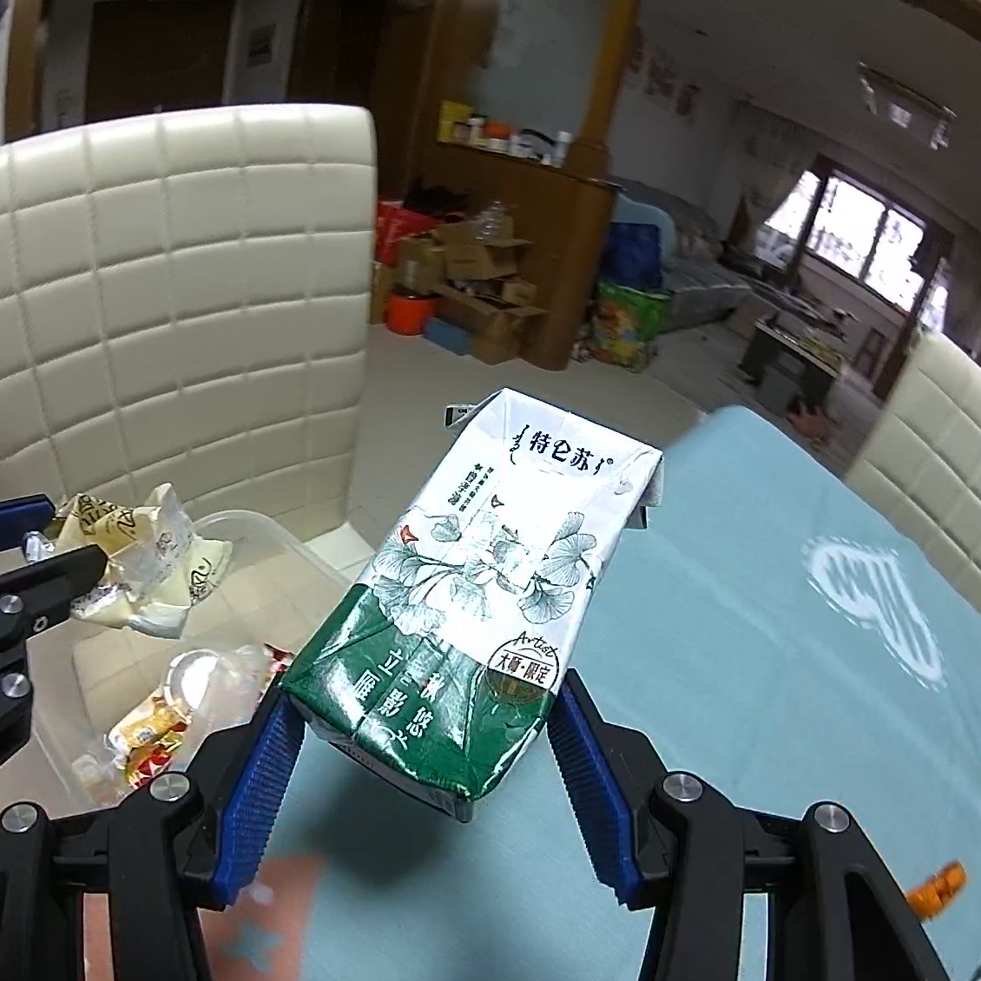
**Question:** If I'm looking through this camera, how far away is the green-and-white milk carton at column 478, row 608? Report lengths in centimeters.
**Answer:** 11.1 centimeters

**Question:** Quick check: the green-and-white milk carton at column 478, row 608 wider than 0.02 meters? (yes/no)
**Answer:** Yes

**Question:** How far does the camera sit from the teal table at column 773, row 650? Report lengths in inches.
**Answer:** 9.7 inches

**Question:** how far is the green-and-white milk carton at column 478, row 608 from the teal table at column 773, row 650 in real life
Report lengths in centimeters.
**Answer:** 23.1 centimeters

